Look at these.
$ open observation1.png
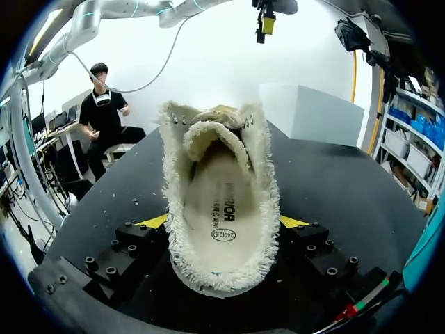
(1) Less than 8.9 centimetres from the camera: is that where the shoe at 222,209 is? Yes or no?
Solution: No.
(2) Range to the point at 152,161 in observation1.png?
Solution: 22.7 centimetres.
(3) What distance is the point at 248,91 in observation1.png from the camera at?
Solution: 139.1 centimetres.
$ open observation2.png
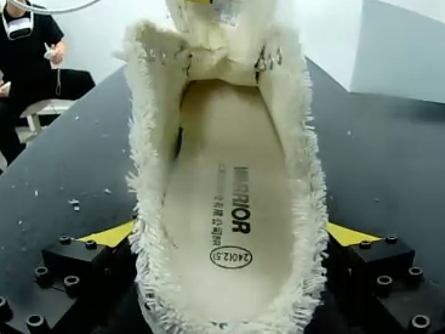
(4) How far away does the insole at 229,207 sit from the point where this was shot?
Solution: 12.2 centimetres.
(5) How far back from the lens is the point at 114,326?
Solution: 9.1 centimetres.
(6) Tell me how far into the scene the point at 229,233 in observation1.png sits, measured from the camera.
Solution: 9.4 centimetres.
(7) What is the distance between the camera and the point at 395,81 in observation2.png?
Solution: 31.2 centimetres.
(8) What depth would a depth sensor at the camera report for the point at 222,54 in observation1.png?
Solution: 120.0 centimetres.
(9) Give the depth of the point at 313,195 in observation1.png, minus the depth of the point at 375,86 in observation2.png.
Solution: -15.6 centimetres.
